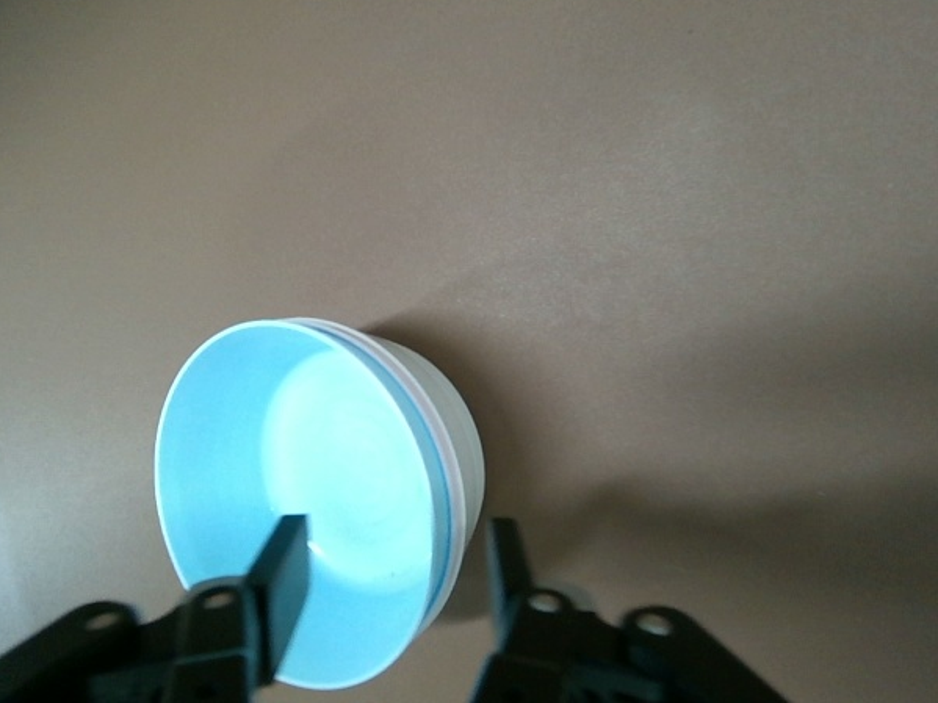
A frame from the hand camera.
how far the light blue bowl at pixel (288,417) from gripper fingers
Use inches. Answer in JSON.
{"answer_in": 3.8}
